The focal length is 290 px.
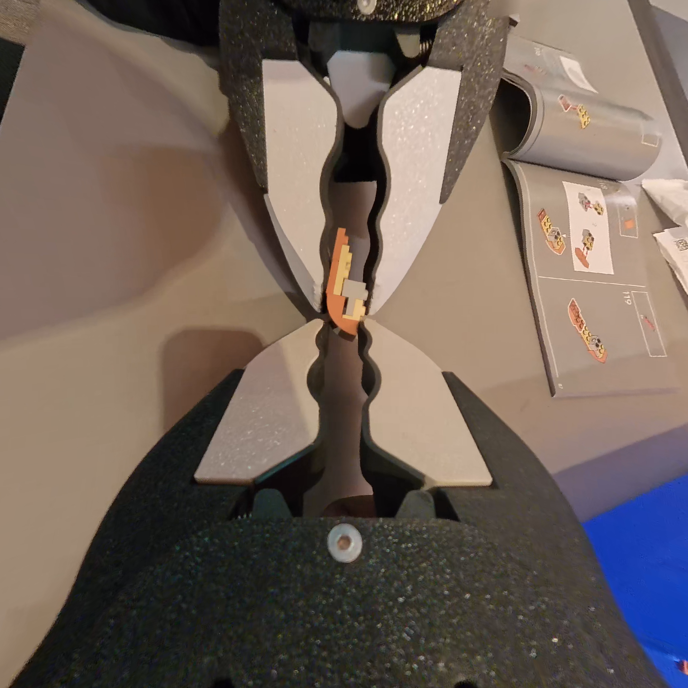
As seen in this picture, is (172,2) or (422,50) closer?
(422,50)

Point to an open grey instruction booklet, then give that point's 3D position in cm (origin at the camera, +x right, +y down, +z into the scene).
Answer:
(595, 279), at (19.9, -5.1, 22.8)

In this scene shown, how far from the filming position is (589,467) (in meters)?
0.189

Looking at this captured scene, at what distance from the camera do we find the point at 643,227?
0.868 ft

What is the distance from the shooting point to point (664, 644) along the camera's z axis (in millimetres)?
88

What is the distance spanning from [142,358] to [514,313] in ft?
0.749

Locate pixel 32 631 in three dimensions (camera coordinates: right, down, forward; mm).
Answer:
(-116, 107, 108)

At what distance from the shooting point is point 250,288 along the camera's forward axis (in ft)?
0.525

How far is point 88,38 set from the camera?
0.556 feet

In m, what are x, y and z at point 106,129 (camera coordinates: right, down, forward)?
(-0.132, -0.119, 0.160)

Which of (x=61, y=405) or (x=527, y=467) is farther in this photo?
(x=61, y=405)

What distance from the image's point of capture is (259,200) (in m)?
0.174

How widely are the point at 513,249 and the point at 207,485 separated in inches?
9.61

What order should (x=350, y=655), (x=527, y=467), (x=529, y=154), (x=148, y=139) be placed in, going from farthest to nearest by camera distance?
(x=529, y=154), (x=148, y=139), (x=527, y=467), (x=350, y=655)

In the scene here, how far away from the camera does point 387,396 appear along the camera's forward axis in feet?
0.281

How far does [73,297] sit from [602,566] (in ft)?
0.905

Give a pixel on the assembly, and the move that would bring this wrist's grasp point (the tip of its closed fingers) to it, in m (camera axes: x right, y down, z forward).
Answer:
[335, 294], offset (-0.003, -0.012, -0.017)

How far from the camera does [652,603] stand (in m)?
0.104

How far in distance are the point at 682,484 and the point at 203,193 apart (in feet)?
1.161
